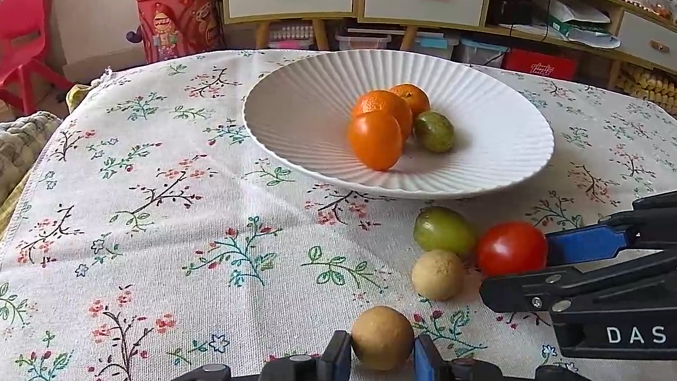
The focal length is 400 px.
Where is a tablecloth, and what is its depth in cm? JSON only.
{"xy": [153, 232], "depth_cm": 20.4}
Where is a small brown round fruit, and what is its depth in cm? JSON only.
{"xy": [382, 338], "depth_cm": 15.0}
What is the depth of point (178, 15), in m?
0.899
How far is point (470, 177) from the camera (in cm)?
22.8
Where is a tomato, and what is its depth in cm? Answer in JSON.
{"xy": [508, 248], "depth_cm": 19.0}
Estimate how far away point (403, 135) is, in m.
0.256
